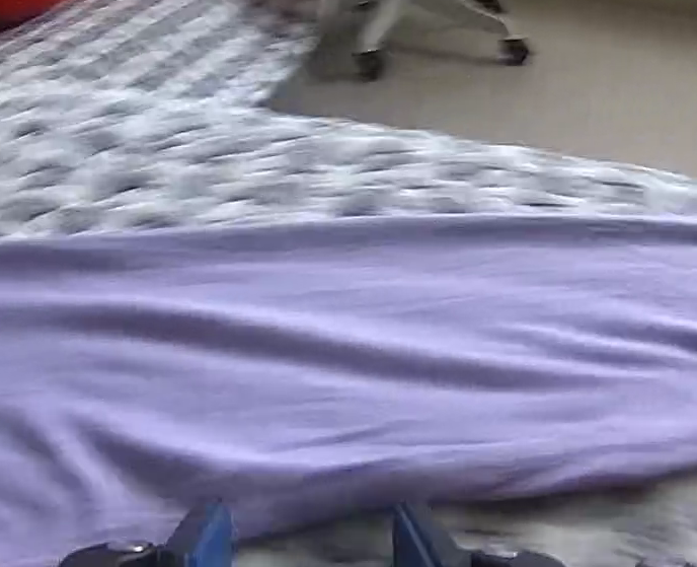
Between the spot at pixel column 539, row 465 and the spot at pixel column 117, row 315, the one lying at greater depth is the spot at pixel column 117, row 315.
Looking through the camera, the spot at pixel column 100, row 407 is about 199 millimetres away.
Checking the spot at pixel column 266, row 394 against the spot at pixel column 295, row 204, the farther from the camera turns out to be the spot at pixel column 295, row 204.
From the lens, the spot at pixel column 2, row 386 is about 205 millimetres away.
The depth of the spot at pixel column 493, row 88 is 1419 millimetres.
